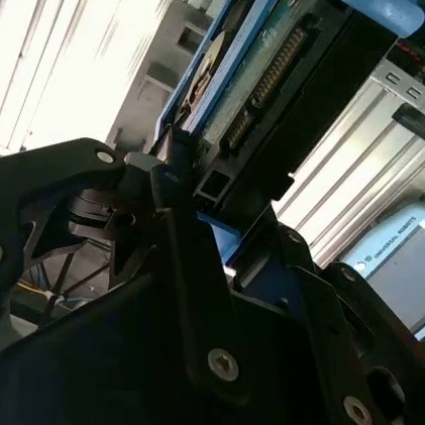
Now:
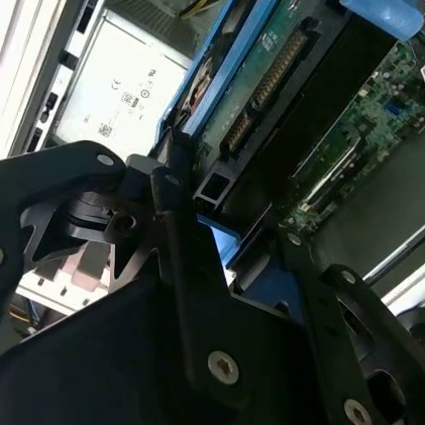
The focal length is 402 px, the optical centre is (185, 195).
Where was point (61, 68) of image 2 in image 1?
out of view
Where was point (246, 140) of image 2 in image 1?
moved
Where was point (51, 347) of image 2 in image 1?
on the gripper
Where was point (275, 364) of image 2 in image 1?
on the gripper
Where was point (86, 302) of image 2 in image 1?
hidden
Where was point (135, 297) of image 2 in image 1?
on the gripper
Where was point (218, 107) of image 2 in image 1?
moved
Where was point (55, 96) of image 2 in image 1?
out of view
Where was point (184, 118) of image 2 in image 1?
moved
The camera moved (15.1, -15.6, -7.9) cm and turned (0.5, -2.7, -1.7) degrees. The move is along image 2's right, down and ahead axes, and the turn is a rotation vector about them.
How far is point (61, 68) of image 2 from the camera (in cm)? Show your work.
In image 1: out of view, so can't triangulate
Depth ~ 29.4 cm
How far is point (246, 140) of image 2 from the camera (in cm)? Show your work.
In image 1: it moved, so can't triangulate
Depth ~ 11.8 cm
